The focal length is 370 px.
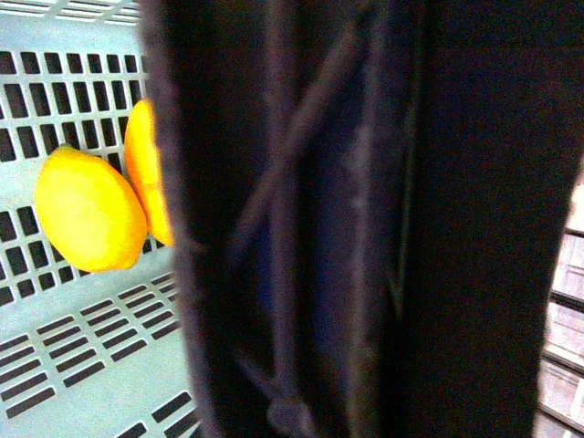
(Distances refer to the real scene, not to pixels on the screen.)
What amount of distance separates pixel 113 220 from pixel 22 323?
102mm

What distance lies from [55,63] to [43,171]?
0.230ft

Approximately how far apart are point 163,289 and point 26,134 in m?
0.149

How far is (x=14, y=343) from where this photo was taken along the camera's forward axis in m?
0.247

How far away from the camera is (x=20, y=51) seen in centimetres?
22.0

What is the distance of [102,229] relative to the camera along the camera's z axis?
243 millimetres

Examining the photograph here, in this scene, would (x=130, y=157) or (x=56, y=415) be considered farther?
(x=130, y=157)

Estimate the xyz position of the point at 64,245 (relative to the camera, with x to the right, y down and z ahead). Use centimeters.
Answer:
(-15.2, 1.4, 24.1)

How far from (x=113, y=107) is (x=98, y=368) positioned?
181mm

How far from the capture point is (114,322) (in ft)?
0.890

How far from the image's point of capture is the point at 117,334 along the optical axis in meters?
0.261

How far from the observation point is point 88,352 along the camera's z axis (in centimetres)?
24.5

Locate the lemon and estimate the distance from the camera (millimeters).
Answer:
(89, 213), 239 millimeters

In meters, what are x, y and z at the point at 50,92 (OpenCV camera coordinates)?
(-0.158, -0.086, 0.236)

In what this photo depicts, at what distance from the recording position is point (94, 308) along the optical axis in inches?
11.13

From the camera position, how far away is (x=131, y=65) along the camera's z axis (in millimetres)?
264
